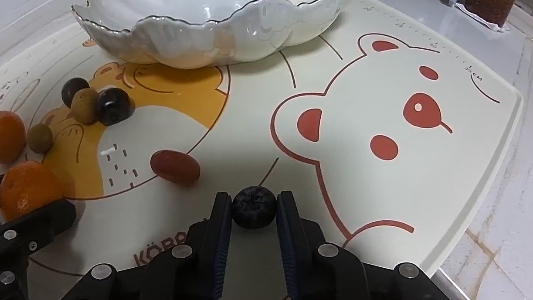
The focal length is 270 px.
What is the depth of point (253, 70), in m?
0.212
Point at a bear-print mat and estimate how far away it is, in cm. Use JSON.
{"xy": [446, 178], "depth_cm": 13.5}
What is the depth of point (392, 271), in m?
0.065
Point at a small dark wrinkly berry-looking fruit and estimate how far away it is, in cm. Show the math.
Position in the image: (254, 206)
Opposite edges: (252, 185), (255, 229)
Span in the image = √((255 − 252)² + (229 − 185)²) = 44 px
Physical span ≈ 2.0 cm
Depth = focal length × physical span ÷ span in the image = 270 × 2.0 ÷ 44 = 12.3 cm
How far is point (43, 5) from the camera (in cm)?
34.5
